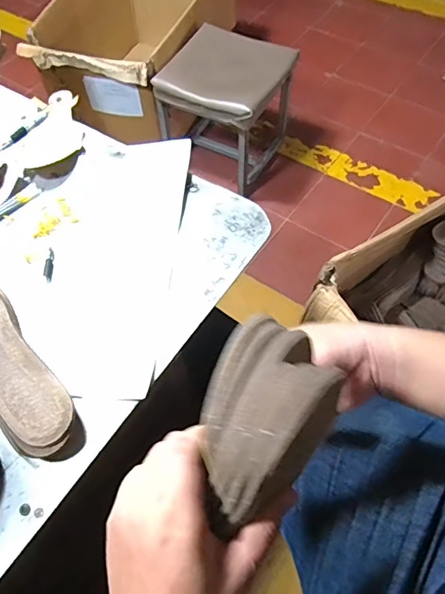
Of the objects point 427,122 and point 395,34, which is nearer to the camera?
point 427,122

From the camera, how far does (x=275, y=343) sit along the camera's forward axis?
0.32 metres

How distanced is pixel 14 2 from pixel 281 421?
2351 mm

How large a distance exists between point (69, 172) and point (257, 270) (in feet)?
1.88

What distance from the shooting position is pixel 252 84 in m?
1.11

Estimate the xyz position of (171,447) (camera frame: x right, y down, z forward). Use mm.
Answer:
(-35, 100, 305)

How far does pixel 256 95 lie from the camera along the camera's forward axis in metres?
1.11

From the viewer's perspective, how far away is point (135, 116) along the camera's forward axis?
1.17 metres

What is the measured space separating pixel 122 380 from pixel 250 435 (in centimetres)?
26.0

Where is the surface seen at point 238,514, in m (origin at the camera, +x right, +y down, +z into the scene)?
(0.010, 0.142, 0.299)

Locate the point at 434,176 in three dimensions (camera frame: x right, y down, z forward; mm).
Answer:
(590, -336, 1315)

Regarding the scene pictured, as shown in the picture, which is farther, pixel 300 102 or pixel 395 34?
pixel 395 34

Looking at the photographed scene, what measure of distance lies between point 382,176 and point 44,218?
978 mm

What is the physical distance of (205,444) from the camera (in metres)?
0.30

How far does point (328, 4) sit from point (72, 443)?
183.3cm

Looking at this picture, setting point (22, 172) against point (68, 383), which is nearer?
point (68, 383)

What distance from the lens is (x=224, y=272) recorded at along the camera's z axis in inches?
22.69

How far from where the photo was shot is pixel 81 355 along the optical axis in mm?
520

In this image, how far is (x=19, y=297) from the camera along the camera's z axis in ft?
1.82

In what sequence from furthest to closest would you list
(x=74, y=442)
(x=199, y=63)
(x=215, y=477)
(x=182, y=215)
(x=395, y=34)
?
1. (x=395, y=34)
2. (x=199, y=63)
3. (x=182, y=215)
4. (x=74, y=442)
5. (x=215, y=477)

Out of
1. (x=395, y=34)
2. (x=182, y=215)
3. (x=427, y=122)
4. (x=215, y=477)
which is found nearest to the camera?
(x=215, y=477)

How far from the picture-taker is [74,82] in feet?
3.75

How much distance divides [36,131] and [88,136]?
8.6 cm
